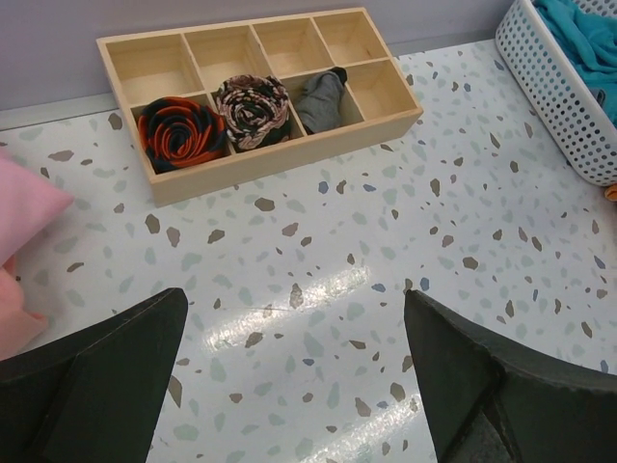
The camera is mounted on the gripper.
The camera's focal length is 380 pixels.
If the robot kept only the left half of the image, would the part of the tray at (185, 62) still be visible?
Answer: yes
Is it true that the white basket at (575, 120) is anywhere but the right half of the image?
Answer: no
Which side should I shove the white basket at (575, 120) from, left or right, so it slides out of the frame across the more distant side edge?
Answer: right
